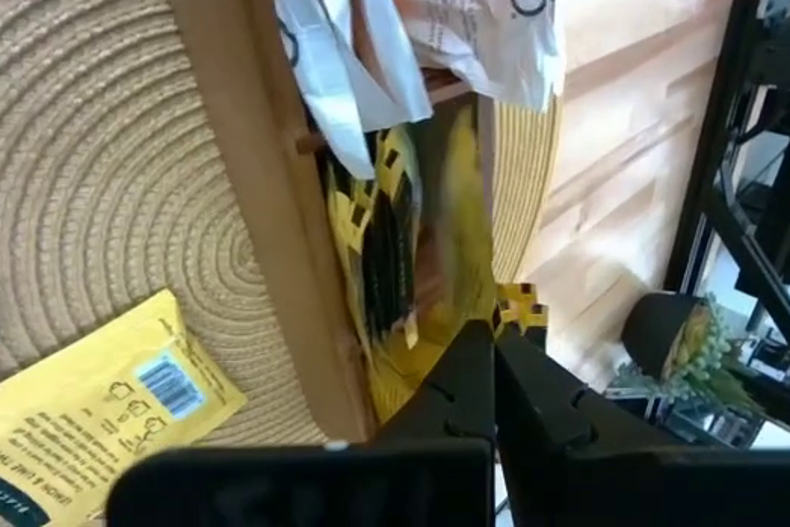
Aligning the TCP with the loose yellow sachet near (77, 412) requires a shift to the left.
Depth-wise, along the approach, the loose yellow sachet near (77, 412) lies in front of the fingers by 3 centimetres.
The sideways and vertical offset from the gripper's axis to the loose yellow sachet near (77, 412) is 13 centimetres left and 4 centimetres down.
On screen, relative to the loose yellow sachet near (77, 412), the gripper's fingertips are higher.
